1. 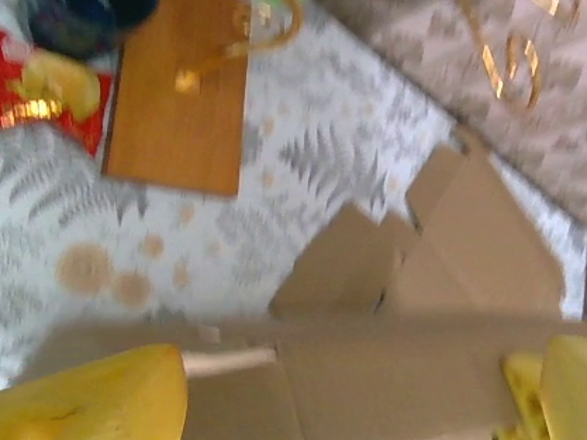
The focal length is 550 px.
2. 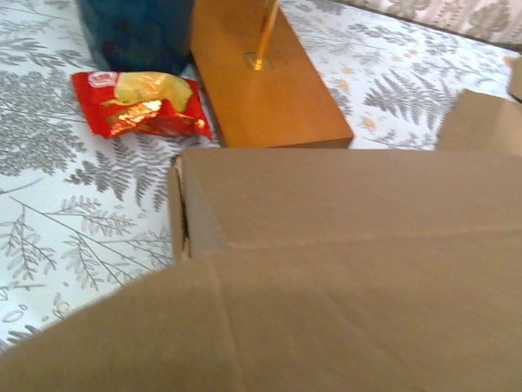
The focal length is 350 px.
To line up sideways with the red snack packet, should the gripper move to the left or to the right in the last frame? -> left
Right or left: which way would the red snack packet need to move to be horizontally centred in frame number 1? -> right
